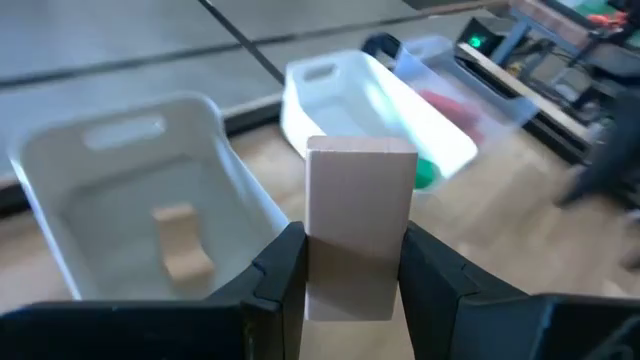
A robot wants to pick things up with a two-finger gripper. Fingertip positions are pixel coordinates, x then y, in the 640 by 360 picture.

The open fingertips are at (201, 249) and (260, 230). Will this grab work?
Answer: No

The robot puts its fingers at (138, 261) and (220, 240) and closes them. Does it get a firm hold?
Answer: Yes

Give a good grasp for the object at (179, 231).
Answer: [[146, 261], [212, 240]]

